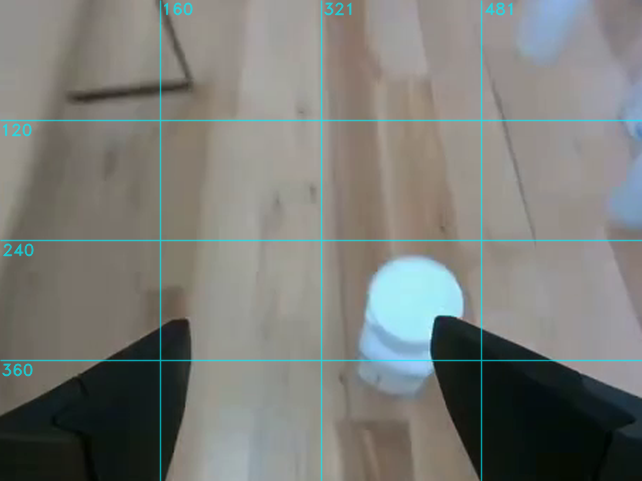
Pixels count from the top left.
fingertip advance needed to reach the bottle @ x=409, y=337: 7 cm
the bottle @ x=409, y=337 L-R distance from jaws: 5 cm to the right
